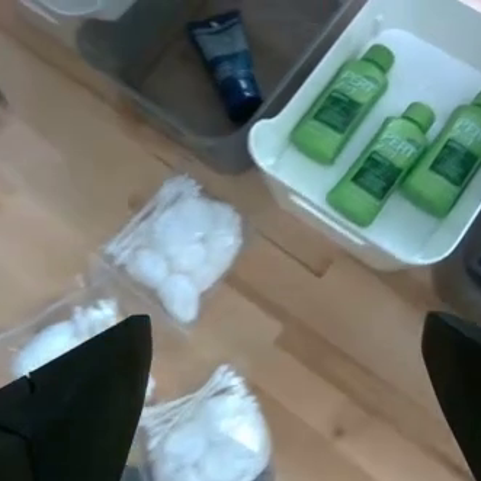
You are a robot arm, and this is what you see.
For alignment with the blue tube at (215, 34), how should the TCP move across and up or down in its own frame, in centimeters?
4.1 to the left; 9.1 up

